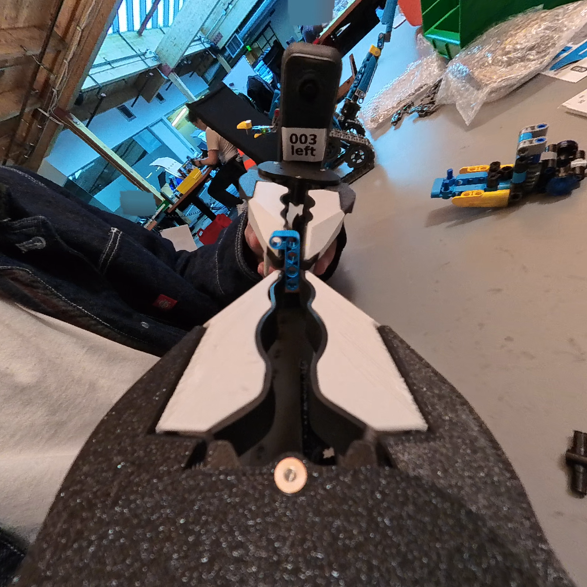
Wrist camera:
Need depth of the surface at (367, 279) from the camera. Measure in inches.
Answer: 10.9 inches
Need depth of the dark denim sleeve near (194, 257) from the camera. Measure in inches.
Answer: 16.5 inches
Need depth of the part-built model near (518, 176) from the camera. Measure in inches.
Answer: 7.9 inches
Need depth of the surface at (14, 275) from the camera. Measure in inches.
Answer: 9.6 inches
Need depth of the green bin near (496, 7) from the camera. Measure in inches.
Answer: 13.4 inches
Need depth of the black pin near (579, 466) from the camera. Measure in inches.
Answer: 4.4 inches
